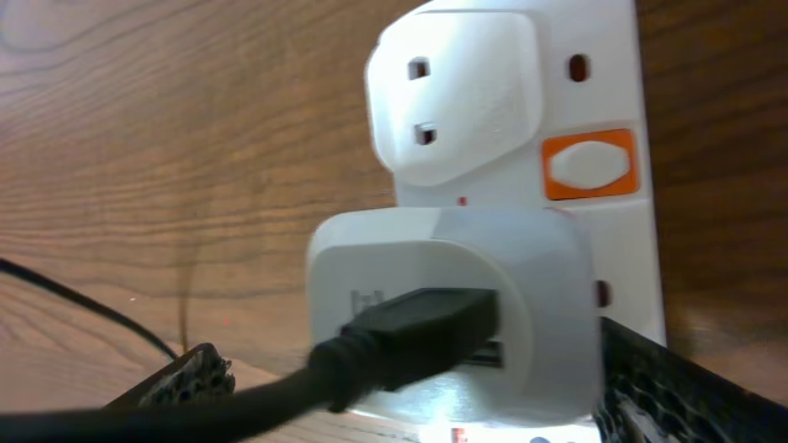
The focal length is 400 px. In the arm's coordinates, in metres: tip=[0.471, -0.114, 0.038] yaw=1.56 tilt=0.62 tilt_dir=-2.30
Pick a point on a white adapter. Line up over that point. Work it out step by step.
White adapter: pixel (507, 116)
Going straight down, the gripper lands at: (389, 366)
Gap right in the picture ≈ 0.022 m
Gap up in the picture ≈ 0.061 m
Picture right, in the arm's axes = (cos(yaw), sin(yaw)) = (cos(1.56), sin(1.56)) = (0.011, 1.000)
Picture up, in the arm's axes = (-sin(yaw), cos(yaw)) = (-1.000, 0.011)
Move = gap right * picture right + gap up * picture up = 0.022 * (0.011, 1.000) + 0.061 * (-1.000, 0.011) = (-0.061, 0.023) m
Target = tip + move = (0.471, -0.114) + (-0.061, 0.023) = (0.410, -0.091) m
Length of the move = sqrt((-0.061)^2 + 0.023^2) = 0.065 m
Already lined up (within 0.02 m)? 0.065 >= 0.02, so no
